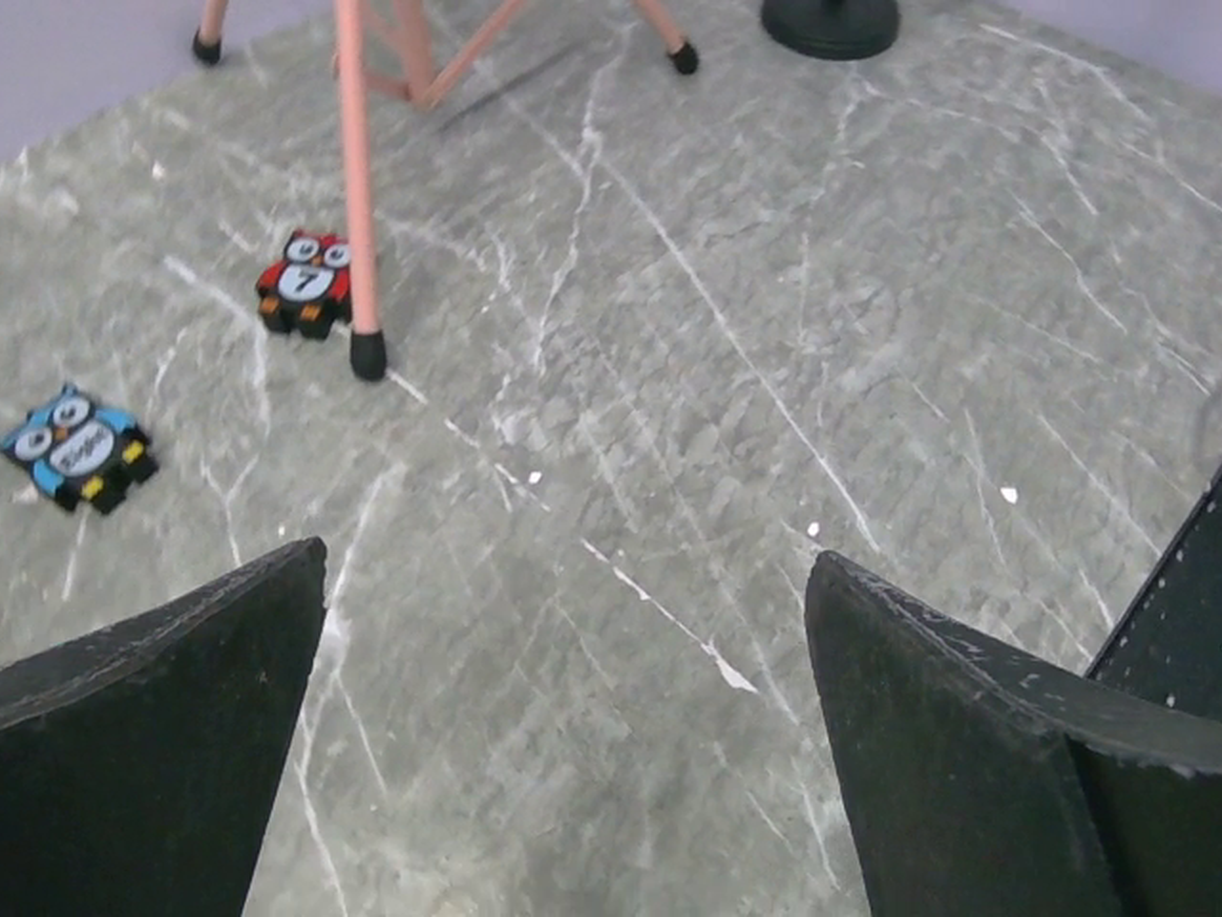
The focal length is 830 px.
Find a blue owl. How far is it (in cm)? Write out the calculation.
Position in the image: (79, 444)
Edges: (38, 488), (125, 411)
Apparent size = sqrt((125 - 38)^2 + (488 - 411)^2) = 116 px
Actual size ≈ 5.4 cm
Distance from the camera = focal length * actual size / apparent size = 830 * 5.4 / 116 = 38.6 cm
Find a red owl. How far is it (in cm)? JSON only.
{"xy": [304, 287], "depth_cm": 47.2}
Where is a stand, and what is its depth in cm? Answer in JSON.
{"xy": [422, 85], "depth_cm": 52.8}
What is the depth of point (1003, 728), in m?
0.077
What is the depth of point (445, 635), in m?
0.380
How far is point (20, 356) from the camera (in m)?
0.467
